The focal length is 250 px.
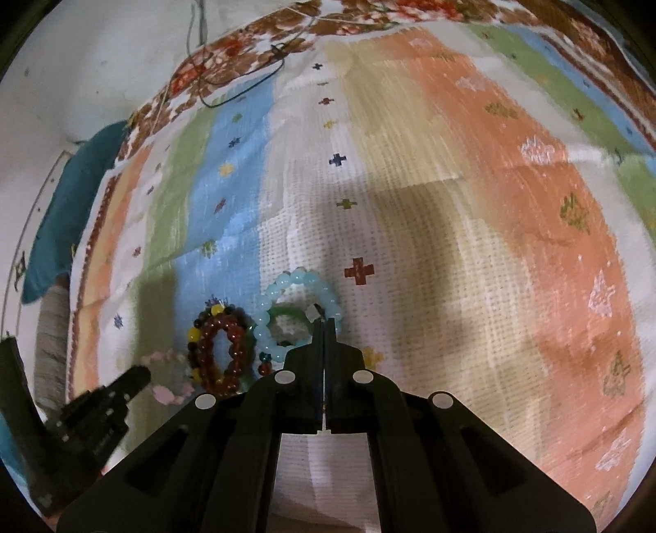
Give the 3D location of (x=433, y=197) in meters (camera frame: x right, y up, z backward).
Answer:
(0.077, 0.052, -0.168)

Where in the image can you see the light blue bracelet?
[301,279]

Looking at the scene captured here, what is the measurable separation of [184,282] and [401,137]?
25.4 centimetres

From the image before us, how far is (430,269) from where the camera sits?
15.2cm

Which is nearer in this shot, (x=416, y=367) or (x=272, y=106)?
(x=416, y=367)

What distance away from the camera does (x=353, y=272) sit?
16.9 cm

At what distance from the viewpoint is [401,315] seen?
149 mm

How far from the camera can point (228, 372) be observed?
0.166 meters

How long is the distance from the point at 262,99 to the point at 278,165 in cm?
18.2

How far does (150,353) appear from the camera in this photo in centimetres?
21.8

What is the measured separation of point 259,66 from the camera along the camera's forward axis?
0.400 meters

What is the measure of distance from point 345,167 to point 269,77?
1.040 feet

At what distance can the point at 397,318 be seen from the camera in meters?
0.149

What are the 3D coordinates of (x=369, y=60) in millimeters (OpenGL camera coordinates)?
(61, 303, -272)

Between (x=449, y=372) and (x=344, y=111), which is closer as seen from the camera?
(x=449, y=372)

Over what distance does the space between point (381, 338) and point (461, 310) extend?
0.174 feet

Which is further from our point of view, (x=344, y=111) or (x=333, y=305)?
(x=344, y=111)

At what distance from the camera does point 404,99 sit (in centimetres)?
21.8
